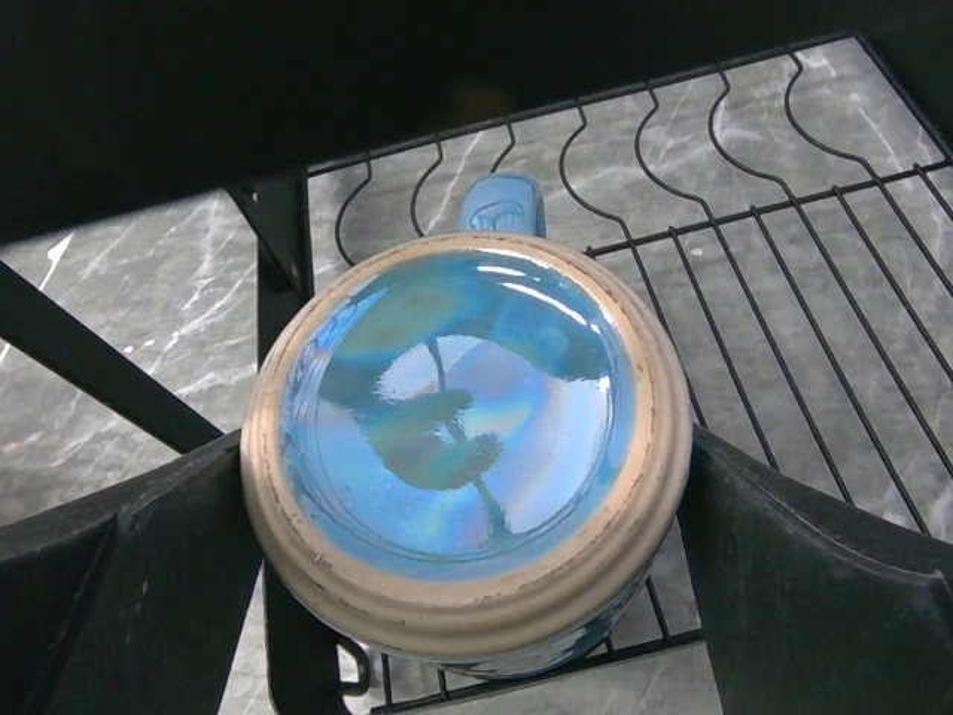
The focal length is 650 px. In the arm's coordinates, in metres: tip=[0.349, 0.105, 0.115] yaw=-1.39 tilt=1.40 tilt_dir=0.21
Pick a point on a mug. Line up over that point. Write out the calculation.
Mug: pixel (468, 420)
Where the gripper would land: (475, 435)
Gap right in the picture ≈ 0.006 m
Gap up in the picture ≈ -0.012 m, after correcting for the viewing angle (in raw pixels, the point is above the landing spot)
Picture right, in the arm's axes = (cos(yaw), sin(yaw)) = (cos(-1.39), sin(-1.39)) = (0.180, -0.984)
Picture up, in the arm's axes = (-sin(yaw), cos(yaw)) = (0.984, 0.180)
Move = gap right * picture right + gap up * picture up = 0.006 * (0.180, -0.984) + (-0.012) * (0.984, 0.180) = (-0.011, -0.008) m
Goal = tip + move = (0.349, 0.105) + (-0.011, -0.008) = (0.338, 0.097) m
Distance to move = sqrt((-0.011)^2 + (-0.008)^2) = 0.014 m
Lined up before the move (within 0.02 m)? 0.014 < 0.02, so yes
